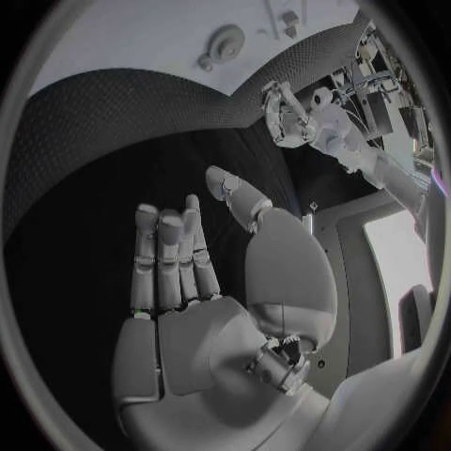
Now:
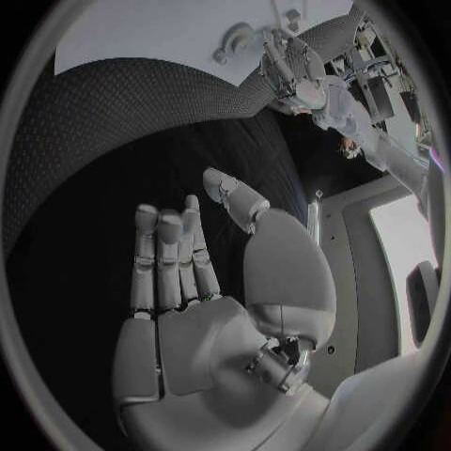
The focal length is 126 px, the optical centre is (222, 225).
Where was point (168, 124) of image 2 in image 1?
[154, 134]
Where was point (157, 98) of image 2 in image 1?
[138, 109]
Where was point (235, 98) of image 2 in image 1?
[228, 107]
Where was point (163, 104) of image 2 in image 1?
[145, 115]
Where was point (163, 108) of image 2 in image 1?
[146, 119]
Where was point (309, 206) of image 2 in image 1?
[303, 218]
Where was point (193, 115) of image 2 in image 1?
[181, 124]
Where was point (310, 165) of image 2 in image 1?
[305, 177]
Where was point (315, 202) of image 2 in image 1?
[309, 214]
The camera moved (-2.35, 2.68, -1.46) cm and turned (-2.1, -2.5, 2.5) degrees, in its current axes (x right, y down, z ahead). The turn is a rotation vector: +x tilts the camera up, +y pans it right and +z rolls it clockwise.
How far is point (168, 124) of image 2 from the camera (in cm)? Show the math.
Match in image 1: (154, 134)
Lens distortion: too large to triangulate
Estimated depth ≈ 26.1 cm
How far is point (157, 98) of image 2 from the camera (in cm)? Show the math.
Match in image 1: (138, 109)
Lens distortion: too large to triangulate
Estimated depth ≈ 16.0 cm
